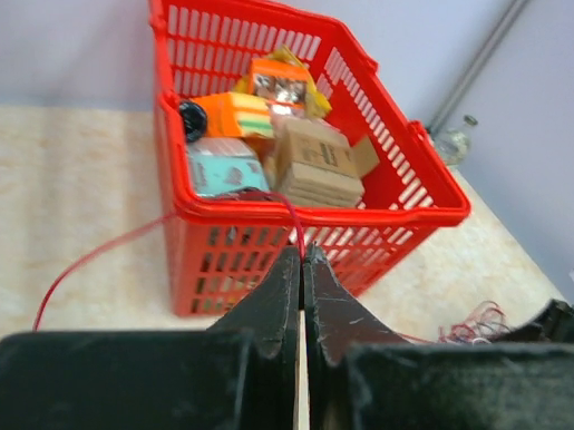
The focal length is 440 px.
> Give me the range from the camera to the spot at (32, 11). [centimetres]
Close to 61.3 centimetres.
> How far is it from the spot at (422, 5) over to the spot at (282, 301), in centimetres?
Best guess: 90.5 centimetres.
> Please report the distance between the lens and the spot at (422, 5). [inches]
It's roughly 33.1 inches from the lens.
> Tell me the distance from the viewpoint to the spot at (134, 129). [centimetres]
73.9 centimetres or so.
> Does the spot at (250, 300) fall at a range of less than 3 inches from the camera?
No
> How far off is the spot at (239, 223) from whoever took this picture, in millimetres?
Roughly 367 millimetres from the viewpoint.
